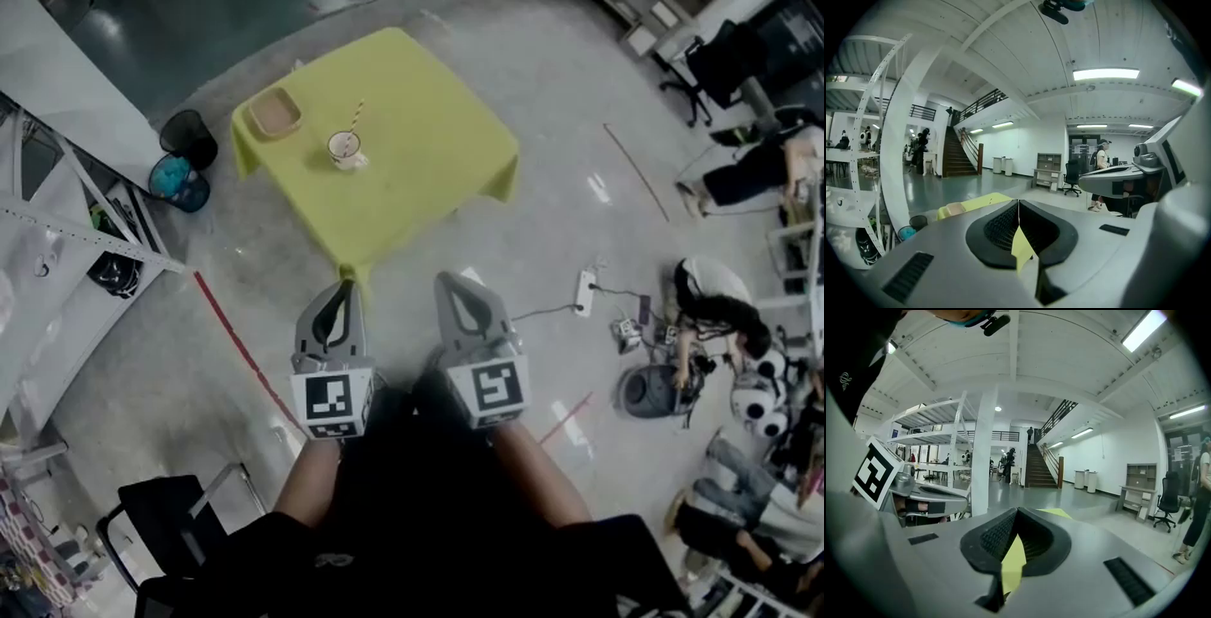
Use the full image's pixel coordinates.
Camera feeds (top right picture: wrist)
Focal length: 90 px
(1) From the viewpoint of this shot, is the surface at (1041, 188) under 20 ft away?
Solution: yes
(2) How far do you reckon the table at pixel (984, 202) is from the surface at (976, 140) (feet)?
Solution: Best guess: 18.4 ft.
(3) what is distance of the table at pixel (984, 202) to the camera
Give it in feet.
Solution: 2.5 ft or so.
